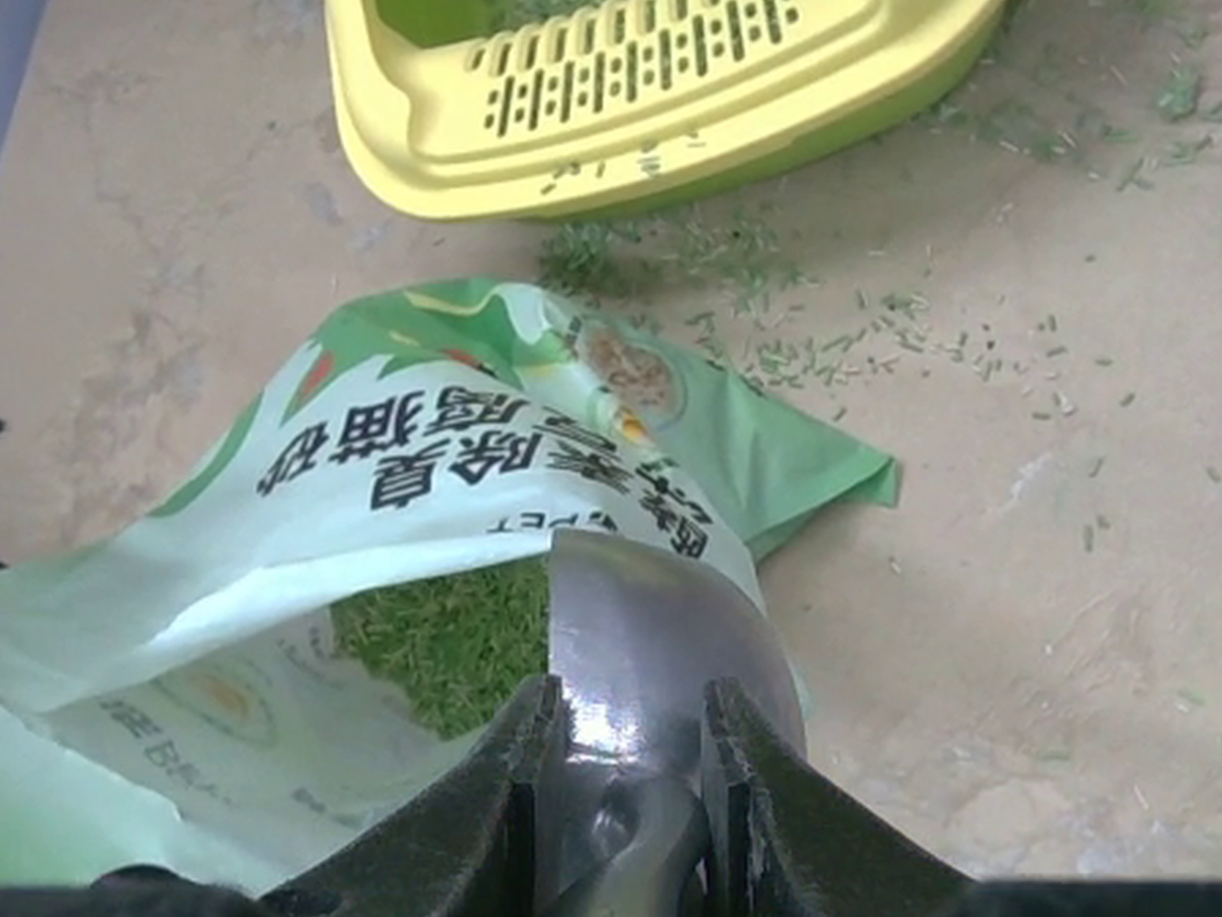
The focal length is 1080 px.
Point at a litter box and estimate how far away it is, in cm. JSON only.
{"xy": [699, 83], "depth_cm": 35.5}
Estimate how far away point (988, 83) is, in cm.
40.6
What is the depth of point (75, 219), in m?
0.644
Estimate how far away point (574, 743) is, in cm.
13.6
